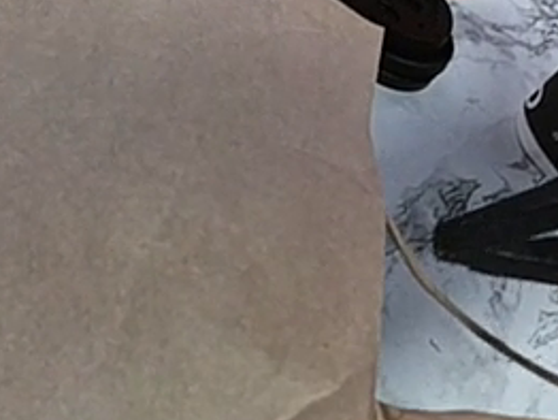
the surface at x=177, y=314 depth value: 5 inches
the surface at x=37, y=359 camera depth: 4 inches
depth at the surface at x=41, y=280: 4 inches
the surface at x=520, y=244 to the surface at x=145, y=175 straight line: 4 inches
the surface at x=252, y=241 distance to camera: 5 inches
line length the surface at x=407, y=214 to the surface at x=252, y=241: 10 inches
